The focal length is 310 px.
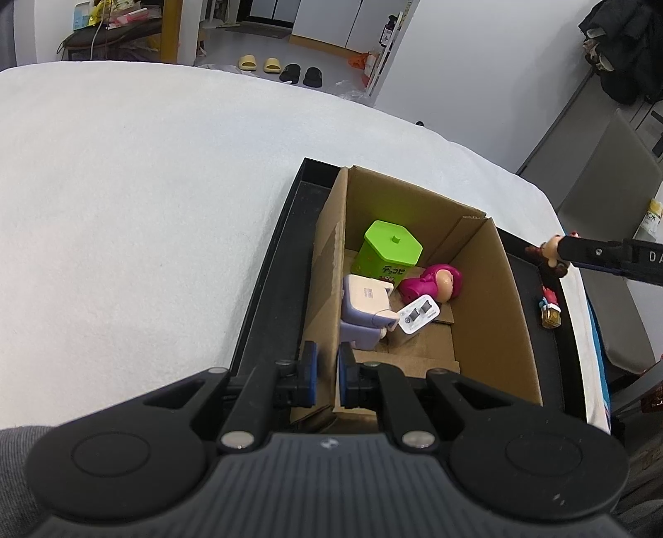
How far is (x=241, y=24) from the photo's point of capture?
2.046 m

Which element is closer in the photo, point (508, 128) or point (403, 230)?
point (403, 230)

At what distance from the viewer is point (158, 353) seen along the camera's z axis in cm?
21.3

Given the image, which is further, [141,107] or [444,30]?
[444,30]

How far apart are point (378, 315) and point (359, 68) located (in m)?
2.284

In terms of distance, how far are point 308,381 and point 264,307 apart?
165 millimetres

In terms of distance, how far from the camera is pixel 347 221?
28.7 centimetres

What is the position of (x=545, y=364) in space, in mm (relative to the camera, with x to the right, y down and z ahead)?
(279, 111, 317)

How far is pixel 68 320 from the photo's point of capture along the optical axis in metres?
0.198

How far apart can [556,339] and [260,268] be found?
1.312 ft

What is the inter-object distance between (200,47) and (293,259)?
192.8 centimetres

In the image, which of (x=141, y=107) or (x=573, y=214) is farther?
(x=573, y=214)

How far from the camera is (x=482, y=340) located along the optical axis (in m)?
0.237

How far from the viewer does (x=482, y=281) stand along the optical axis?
256 mm

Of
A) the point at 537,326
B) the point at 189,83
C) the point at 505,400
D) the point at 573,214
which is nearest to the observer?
the point at 505,400

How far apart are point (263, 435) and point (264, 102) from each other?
1.756 ft

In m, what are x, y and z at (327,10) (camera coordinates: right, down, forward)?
(-0.001, -2.010, 1.697)

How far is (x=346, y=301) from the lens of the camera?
0.227 m

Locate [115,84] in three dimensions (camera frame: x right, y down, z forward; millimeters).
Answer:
(-422, -385, 417)

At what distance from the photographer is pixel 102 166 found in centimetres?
30.0

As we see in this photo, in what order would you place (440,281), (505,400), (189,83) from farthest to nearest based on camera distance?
(189,83) → (440,281) → (505,400)

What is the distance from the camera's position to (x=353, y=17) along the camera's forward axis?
1.720m

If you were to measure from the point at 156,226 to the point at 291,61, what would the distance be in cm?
197.5
